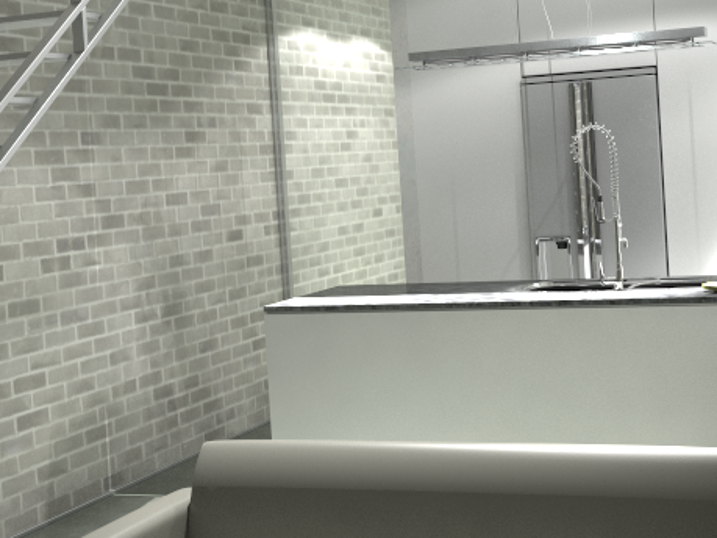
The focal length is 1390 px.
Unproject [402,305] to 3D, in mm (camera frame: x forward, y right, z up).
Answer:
(6093, 193, -159)

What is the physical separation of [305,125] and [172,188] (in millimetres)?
1421

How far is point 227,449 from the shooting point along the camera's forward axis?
4.63 m

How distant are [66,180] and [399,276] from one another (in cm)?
265

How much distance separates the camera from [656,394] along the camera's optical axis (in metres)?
5.71

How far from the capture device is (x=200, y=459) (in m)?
4.64

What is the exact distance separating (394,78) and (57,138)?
2141 mm

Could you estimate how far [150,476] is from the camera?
24.6 ft

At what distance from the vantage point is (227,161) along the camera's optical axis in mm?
8437

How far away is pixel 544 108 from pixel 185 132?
206cm

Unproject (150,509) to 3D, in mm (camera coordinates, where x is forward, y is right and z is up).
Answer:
(4497, -663, -764)

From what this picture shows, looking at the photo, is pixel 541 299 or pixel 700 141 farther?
pixel 700 141

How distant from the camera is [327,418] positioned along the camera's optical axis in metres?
6.28

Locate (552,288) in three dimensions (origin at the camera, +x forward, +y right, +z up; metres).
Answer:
(6.63, 0.93, -0.09)

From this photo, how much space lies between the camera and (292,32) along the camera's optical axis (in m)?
8.93

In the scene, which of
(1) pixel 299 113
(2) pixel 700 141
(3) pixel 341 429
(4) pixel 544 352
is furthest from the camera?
(1) pixel 299 113

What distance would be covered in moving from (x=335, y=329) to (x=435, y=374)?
0.50m

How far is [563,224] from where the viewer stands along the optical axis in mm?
7682

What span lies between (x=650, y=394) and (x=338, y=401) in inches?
55.1

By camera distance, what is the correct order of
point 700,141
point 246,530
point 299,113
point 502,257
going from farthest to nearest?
point 299,113
point 502,257
point 700,141
point 246,530

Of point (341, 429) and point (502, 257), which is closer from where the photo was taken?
point (341, 429)

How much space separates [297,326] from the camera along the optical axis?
6.29 metres
